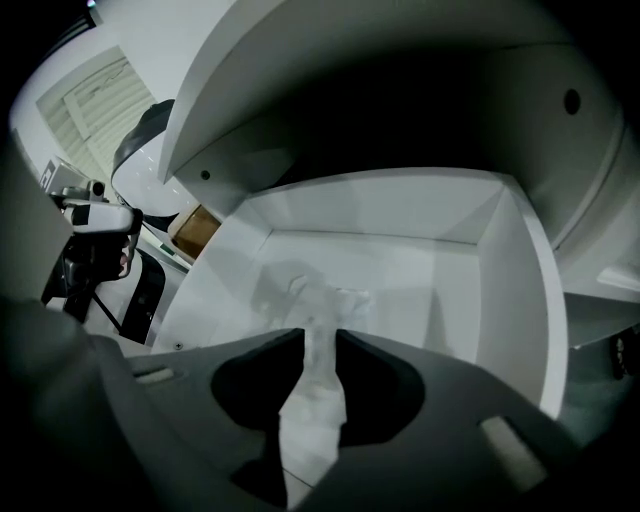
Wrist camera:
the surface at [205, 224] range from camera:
11.5 inches
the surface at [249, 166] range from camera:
9.9 inches
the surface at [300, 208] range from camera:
8.0 inches
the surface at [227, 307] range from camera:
9.0 inches
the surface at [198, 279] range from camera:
7.4 inches
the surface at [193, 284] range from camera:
7.2 inches
